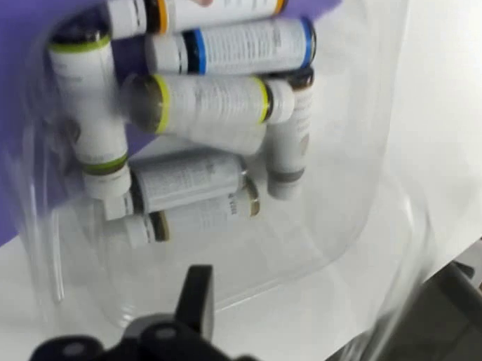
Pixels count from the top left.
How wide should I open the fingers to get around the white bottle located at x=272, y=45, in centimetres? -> 1.9 cm
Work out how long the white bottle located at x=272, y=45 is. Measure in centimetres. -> 7.6 cm
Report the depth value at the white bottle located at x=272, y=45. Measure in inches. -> 8.8 in
